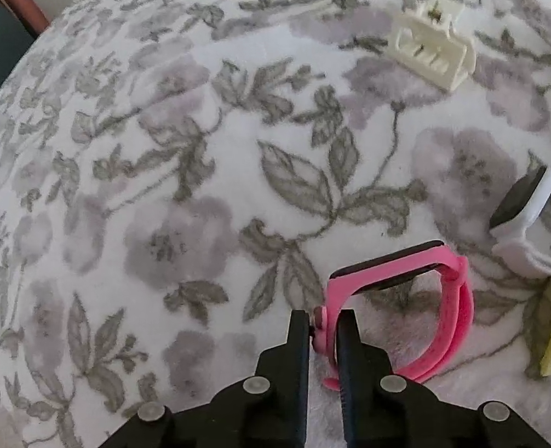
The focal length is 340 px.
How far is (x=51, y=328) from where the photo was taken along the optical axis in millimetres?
196

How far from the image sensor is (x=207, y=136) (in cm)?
20.9

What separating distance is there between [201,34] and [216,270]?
0.21 m

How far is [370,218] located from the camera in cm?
16.2

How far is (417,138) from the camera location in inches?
6.70

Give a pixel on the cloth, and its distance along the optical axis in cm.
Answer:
(144, 208), 20.3 cm

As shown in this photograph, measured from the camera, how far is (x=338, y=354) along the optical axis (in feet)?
0.32

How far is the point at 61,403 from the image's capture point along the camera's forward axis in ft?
0.57

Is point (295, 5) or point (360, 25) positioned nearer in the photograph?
point (360, 25)

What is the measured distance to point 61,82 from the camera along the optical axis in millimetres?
320

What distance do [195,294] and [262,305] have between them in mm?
38

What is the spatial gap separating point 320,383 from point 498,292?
0.313 ft

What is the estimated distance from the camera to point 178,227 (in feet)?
0.63

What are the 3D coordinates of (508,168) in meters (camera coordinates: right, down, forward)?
(0.126, -0.031, 0.150)

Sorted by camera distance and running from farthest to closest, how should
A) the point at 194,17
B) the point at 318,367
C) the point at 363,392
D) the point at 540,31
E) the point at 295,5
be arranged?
the point at 194,17
the point at 295,5
the point at 540,31
the point at 318,367
the point at 363,392

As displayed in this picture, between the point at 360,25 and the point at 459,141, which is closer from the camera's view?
the point at 459,141

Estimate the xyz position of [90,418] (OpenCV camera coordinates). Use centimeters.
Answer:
(-12.4, 12.1, 16.5)

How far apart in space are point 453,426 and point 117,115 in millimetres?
291

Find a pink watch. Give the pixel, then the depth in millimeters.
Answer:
[402,302], 144 millimeters
